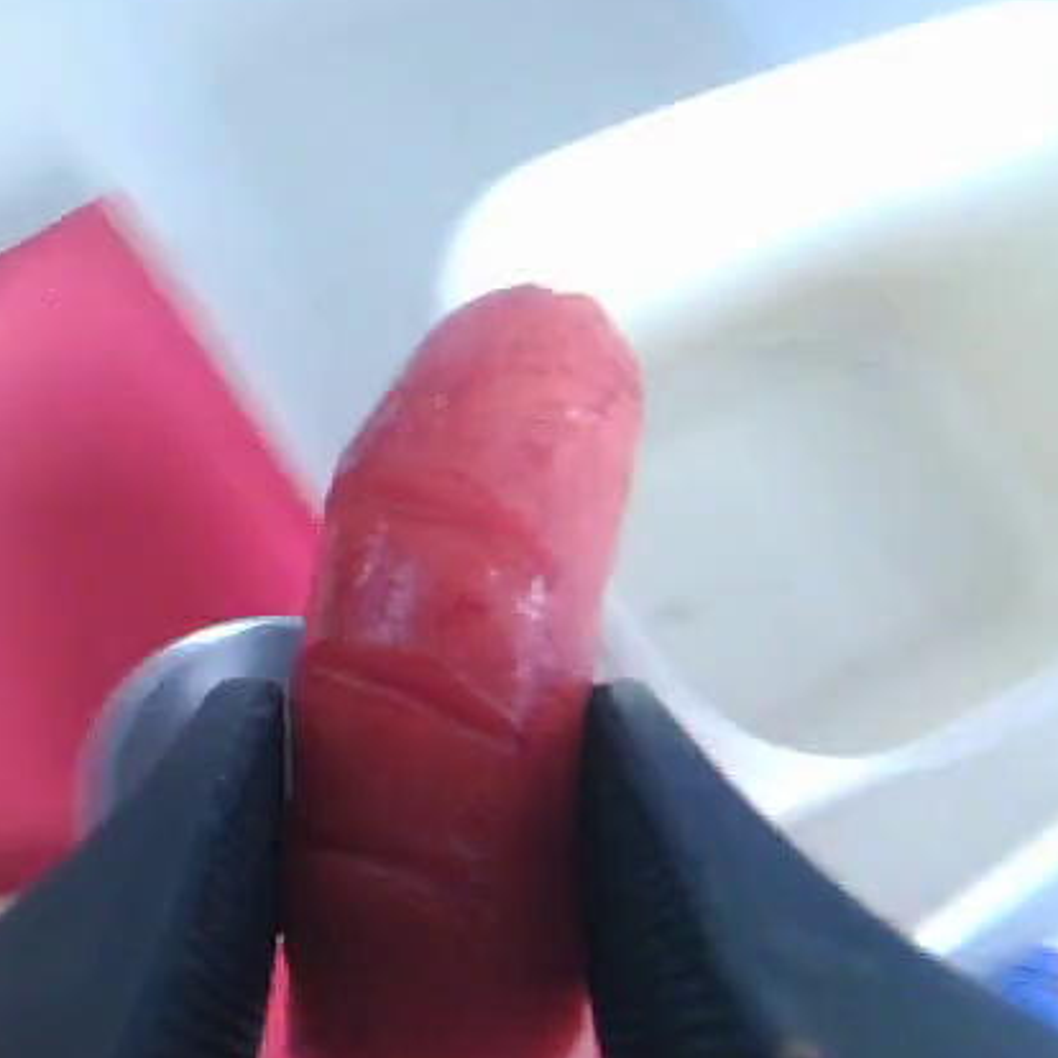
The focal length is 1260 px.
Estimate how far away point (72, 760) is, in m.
0.371
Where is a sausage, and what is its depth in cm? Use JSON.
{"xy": [443, 675], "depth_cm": 9.9}
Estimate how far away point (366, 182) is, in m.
0.497
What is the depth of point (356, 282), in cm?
47.1
